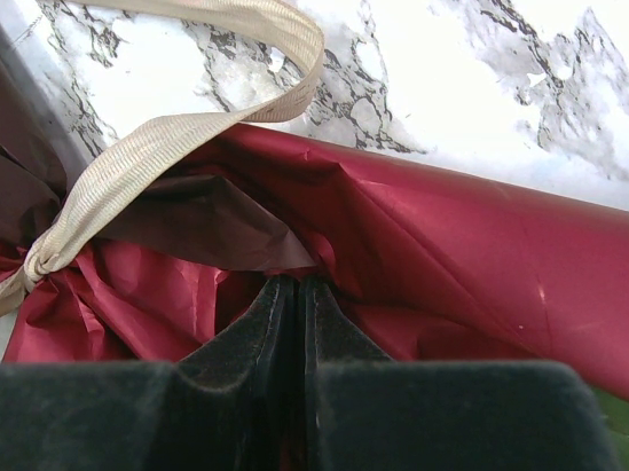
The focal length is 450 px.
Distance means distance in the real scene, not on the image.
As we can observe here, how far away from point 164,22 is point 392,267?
0.366 ft

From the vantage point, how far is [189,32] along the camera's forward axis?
0.15 meters

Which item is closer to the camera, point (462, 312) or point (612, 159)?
point (462, 312)

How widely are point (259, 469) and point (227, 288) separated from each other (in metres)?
0.07

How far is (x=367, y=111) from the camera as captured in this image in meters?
0.15

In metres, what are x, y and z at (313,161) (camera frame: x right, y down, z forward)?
(0.000, -0.019, 0.113)

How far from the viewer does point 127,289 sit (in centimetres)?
13.1

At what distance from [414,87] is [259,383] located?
0.385 ft

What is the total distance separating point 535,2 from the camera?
0.14 meters

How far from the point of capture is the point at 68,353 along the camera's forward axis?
0.421 ft

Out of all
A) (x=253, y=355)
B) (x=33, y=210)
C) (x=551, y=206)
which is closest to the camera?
(x=253, y=355)

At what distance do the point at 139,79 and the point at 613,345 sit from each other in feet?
0.51

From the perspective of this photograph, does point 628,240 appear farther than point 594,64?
No

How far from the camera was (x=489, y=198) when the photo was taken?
10.4 centimetres

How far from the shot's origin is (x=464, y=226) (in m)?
0.10

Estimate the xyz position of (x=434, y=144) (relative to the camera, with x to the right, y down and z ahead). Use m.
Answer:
(0.041, -0.031, 0.151)

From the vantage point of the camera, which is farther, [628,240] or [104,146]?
[104,146]

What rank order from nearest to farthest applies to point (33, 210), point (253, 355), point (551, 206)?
point (253, 355) → point (551, 206) → point (33, 210)

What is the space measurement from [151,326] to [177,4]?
0.10 meters

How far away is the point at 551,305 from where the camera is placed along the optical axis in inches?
3.69

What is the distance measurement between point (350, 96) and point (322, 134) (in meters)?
0.02

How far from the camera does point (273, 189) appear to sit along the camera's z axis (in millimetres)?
131

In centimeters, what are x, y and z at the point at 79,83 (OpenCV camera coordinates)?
(-8.1, -5.2, 15.3)
